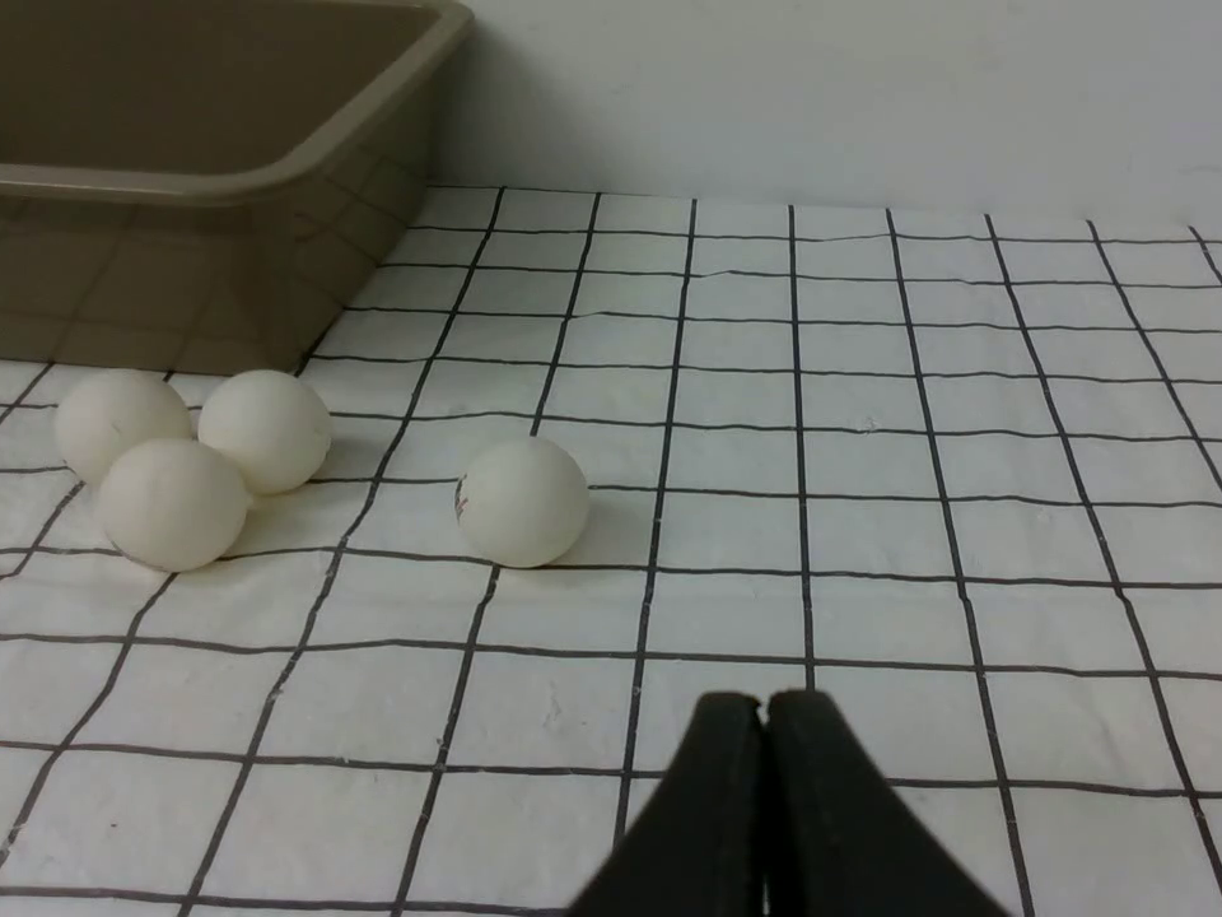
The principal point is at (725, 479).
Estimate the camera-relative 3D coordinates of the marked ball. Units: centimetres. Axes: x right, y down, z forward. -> (-6.0, 0.7, 33.9)
